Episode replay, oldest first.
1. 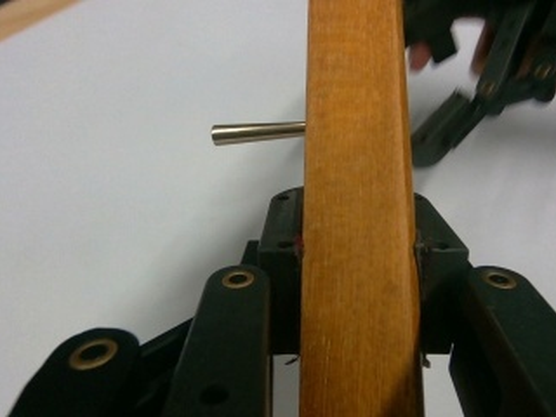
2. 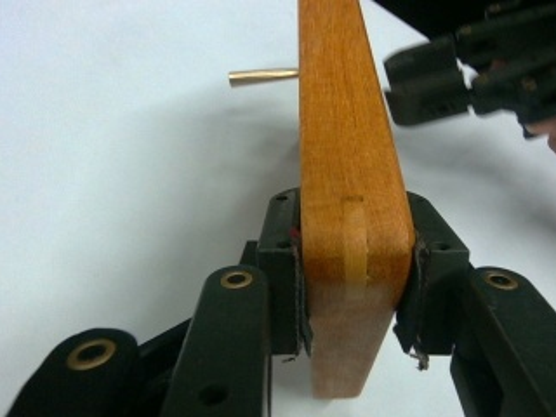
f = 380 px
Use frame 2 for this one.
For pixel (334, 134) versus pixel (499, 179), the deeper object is pixel (499, 179).
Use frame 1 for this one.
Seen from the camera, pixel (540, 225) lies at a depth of 23.8 centimetres.
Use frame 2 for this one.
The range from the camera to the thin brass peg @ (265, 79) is 22.8 centimetres.
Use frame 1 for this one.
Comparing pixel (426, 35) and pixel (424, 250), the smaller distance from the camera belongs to pixel (424, 250).
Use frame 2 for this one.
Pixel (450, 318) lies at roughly 7.7 centimetres from the camera.
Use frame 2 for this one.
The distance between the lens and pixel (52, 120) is 22.3 centimetres.
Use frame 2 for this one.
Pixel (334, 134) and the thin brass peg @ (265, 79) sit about 15.1 centimetres from each other.
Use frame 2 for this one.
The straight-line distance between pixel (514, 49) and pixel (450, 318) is 18.5 centimetres.
